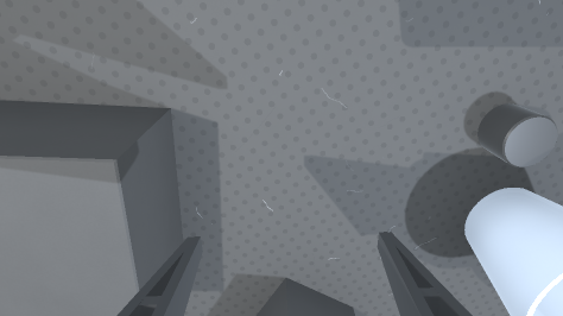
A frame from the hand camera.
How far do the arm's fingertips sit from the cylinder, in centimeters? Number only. 14.7
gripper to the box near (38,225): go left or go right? left
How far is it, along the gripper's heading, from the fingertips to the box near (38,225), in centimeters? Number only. 2.7
